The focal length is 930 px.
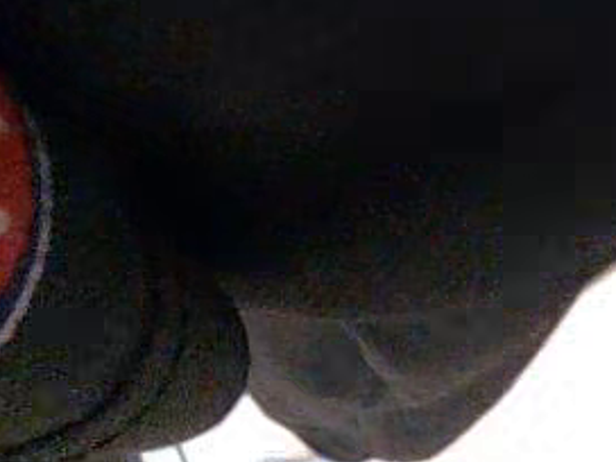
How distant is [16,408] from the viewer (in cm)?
6.8

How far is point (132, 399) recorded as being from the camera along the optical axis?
0.258ft

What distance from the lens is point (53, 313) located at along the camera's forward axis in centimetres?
6.4

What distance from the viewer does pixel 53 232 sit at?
62 mm

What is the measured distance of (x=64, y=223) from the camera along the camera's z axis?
0.206 feet

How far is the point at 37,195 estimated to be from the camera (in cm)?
6.1

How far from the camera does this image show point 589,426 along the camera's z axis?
0.655 m
